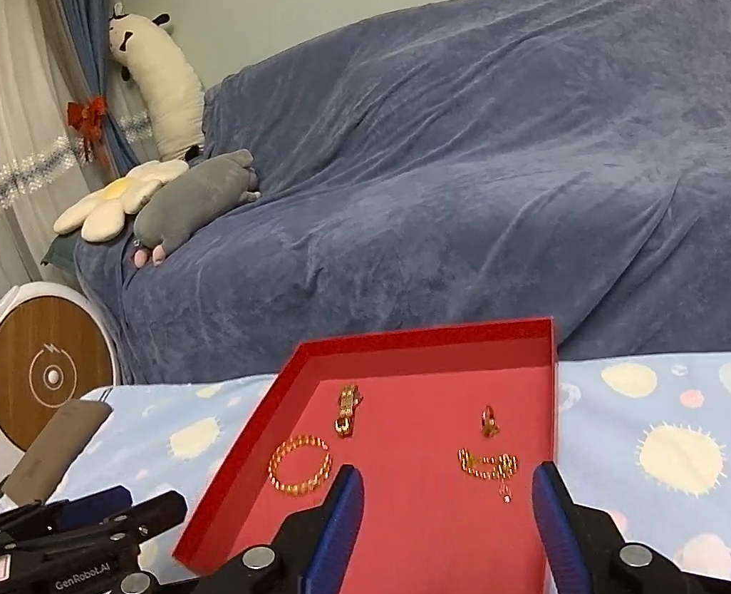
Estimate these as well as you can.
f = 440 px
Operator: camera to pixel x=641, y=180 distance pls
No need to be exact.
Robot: ~66 cm
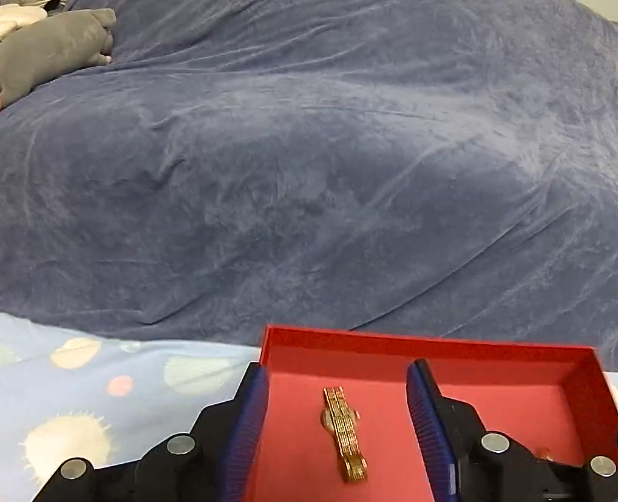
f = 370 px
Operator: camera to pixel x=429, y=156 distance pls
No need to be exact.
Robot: ~60 cm
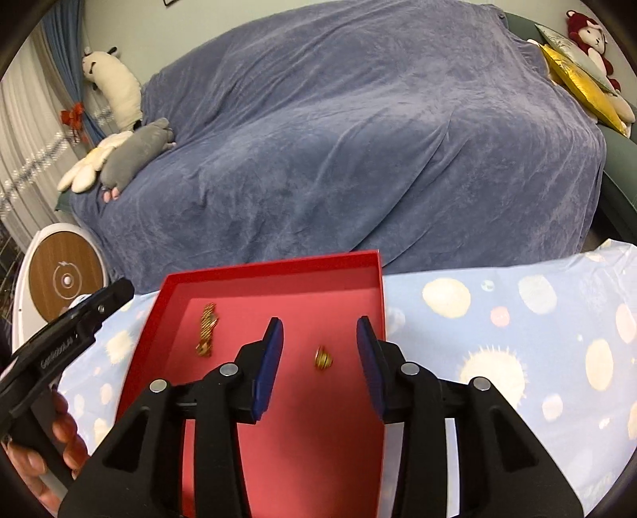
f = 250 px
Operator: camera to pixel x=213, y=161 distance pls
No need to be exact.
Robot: ~64 cm
